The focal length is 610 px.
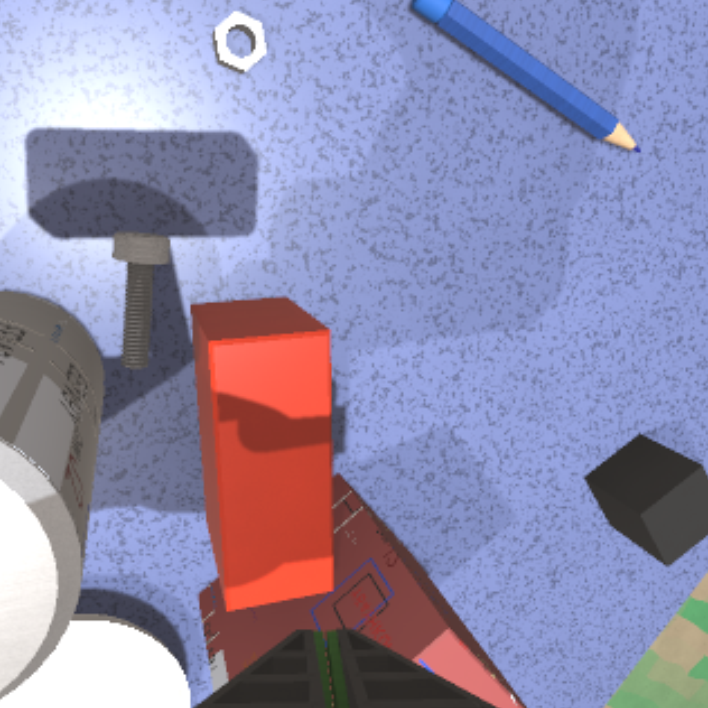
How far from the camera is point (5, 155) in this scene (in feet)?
0.621

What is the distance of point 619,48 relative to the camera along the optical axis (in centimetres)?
25.7

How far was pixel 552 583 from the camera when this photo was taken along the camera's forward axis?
32.6 cm

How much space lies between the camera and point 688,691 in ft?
5.283

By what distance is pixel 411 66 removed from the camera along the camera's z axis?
0.229 meters

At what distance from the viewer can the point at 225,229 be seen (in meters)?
0.221

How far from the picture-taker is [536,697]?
0.345 metres

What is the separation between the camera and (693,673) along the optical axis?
1.597m
